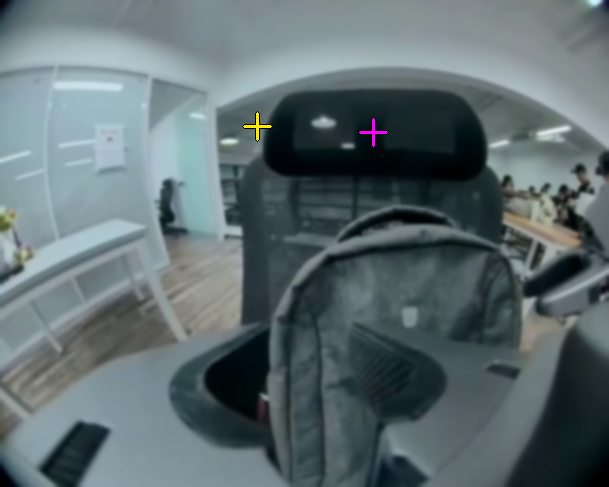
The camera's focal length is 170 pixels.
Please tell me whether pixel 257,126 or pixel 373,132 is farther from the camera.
Pixel 257,126.
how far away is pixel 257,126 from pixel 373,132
6057mm.
